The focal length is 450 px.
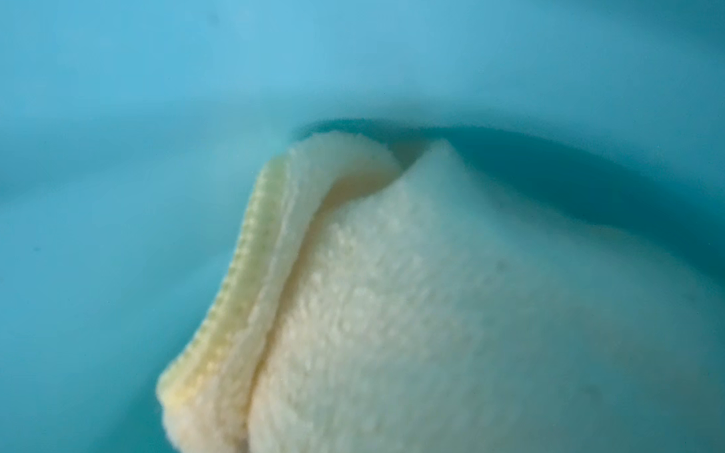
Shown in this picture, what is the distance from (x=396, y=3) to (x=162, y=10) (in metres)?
0.03

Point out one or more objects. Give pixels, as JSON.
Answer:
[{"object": "pale yellow cloth", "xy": [484, 387]}]

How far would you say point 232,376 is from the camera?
0.07m

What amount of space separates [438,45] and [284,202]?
29 mm

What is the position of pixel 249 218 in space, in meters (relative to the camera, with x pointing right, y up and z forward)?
(-0.017, 0.001, 0.065)

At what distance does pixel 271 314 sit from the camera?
70mm

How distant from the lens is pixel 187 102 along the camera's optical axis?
0.203 ft

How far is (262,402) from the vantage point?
7.1 cm

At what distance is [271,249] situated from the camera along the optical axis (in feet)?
0.22

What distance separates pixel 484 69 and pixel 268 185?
3.3 centimetres

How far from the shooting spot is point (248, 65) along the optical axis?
0.06 metres

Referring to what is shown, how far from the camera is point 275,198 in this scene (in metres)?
0.06

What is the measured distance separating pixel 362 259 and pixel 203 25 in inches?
1.49

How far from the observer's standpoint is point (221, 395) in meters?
0.07

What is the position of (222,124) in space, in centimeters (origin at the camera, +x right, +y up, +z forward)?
(-2.2, 1.5, 6.5)
